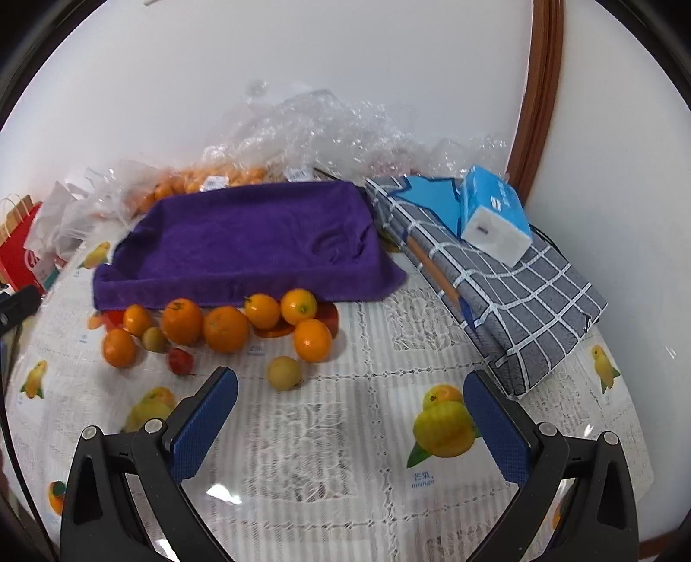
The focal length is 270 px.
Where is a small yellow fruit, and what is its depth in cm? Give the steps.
Pixel: (283, 372)
Edges: (281, 356), (287, 391)
Size in the image = √((287 − 281)² + (391 − 356)²) = 36 px
True size ≈ 2.7 cm
Depth = focal length × true size / size in the image = 270 × 2.7 / 36 = 20.2 cm
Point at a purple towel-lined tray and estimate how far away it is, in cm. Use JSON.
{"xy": [258, 241], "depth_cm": 32.1}
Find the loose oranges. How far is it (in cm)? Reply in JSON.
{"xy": [226, 328], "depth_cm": 20.2}
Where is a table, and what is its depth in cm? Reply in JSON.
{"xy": [345, 496], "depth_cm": 14.2}
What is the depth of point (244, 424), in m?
0.174
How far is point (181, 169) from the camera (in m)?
0.440
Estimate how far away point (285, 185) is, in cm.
37.6
